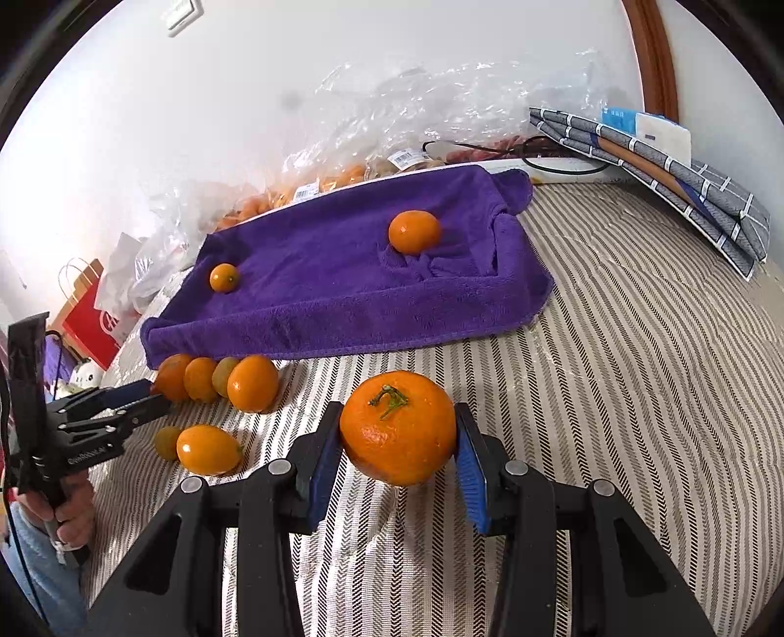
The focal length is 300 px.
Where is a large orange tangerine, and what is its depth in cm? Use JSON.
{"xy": [398, 425], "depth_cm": 9.2}
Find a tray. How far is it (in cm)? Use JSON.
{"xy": [343, 304], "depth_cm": 16.0}
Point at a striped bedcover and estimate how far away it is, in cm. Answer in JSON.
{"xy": [637, 368], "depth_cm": 12.0}
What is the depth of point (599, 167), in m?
0.235
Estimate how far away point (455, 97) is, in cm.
32.7
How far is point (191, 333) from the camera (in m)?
0.202
